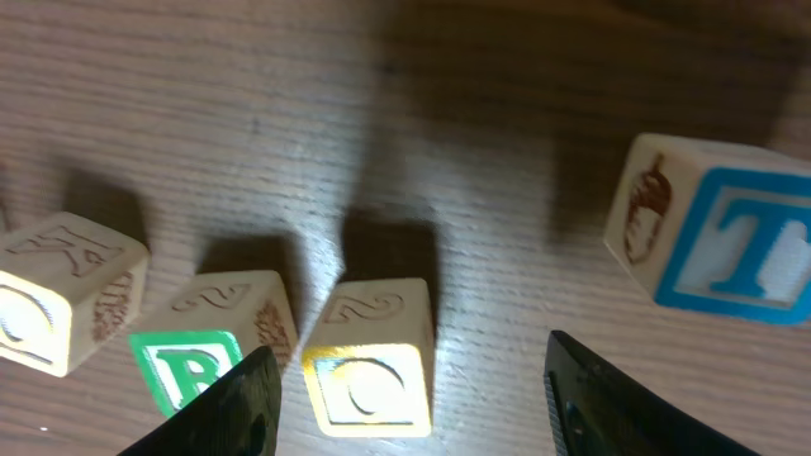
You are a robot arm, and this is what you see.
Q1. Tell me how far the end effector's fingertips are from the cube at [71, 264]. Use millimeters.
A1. It measures 93 mm.

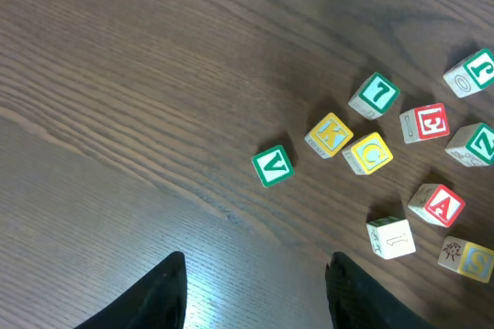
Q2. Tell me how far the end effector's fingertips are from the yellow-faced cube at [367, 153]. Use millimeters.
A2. It measures 208 mm.

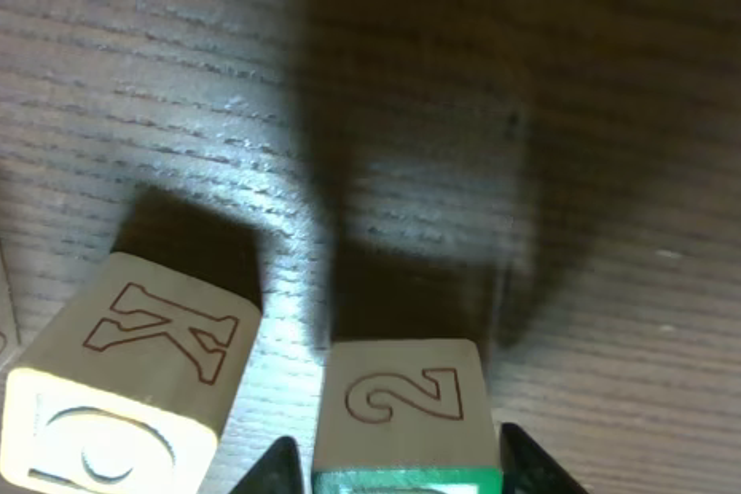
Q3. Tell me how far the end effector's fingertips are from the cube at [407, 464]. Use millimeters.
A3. It measures 16 mm.

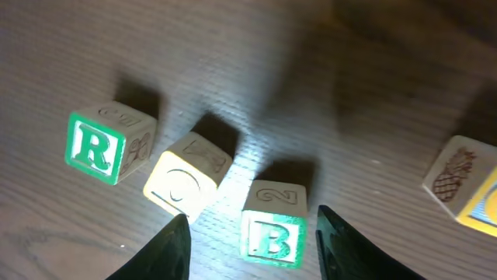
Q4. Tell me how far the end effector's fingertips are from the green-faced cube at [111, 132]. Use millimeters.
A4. It measures 76 mm.

